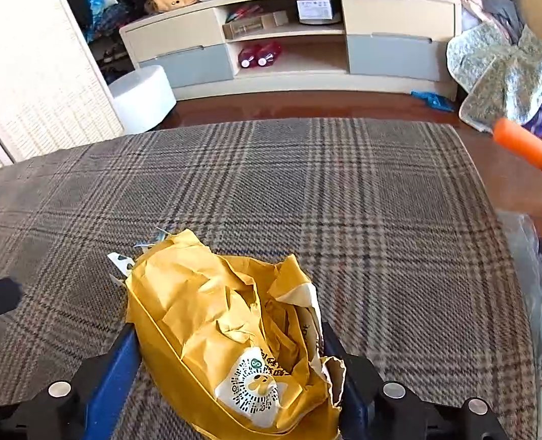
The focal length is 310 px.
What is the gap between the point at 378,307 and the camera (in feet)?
0.581

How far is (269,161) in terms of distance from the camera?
291 mm

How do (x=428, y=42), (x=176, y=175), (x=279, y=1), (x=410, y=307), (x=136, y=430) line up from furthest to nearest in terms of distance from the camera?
(x=279, y=1) > (x=428, y=42) > (x=176, y=175) > (x=410, y=307) > (x=136, y=430)

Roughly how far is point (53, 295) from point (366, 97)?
1.292 meters

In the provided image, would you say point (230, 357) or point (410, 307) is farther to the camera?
point (410, 307)

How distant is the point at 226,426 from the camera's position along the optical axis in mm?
76

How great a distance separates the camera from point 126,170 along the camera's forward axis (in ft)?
1.069

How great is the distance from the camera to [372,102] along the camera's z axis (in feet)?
3.837

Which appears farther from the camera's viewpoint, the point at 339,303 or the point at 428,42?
the point at 428,42

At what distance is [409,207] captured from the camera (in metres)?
0.229

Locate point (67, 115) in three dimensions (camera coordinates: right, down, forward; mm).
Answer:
(-636, -360, 810)

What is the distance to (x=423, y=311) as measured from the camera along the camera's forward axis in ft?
0.556

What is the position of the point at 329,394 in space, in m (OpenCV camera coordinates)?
(0.018, 0.048, 0.076)

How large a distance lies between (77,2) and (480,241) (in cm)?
216.3

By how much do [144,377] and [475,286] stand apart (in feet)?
0.730

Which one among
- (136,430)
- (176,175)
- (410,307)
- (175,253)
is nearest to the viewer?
(175,253)

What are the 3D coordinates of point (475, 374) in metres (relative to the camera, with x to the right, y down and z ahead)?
(0.122, 0.082, 0.135)

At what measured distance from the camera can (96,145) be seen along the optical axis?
1.290 feet

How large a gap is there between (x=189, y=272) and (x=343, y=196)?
0.555 feet

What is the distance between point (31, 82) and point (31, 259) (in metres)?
0.753

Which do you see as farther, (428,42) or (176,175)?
(428,42)

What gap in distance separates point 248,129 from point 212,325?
11.12 inches

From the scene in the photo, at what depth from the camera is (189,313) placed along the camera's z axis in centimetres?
9.2
